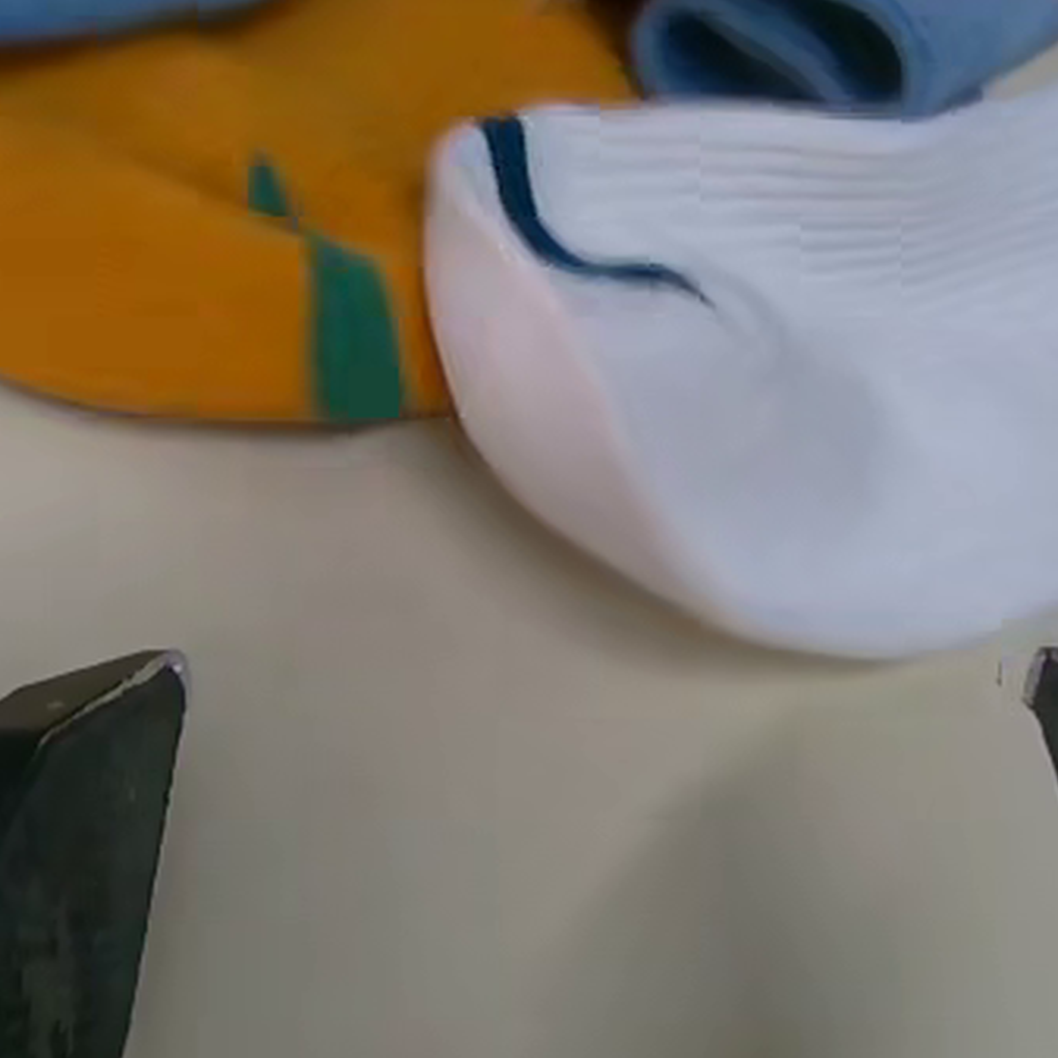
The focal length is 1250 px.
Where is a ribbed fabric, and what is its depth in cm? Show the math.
Position in the image: (921, 387)
Edges: (896, 124), (1014, 615)
Size in pixels = √((1014 − 896)² + (615 − 124)²) = 505 px
Actual size ≈ 6.2 cm
Distance from the camera = focal length × actual size / size in pixels = 1250 × 6.2 / 505 = 15.3 cm
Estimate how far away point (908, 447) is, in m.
0.150
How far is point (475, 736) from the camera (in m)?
0.121
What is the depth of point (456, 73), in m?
0.163
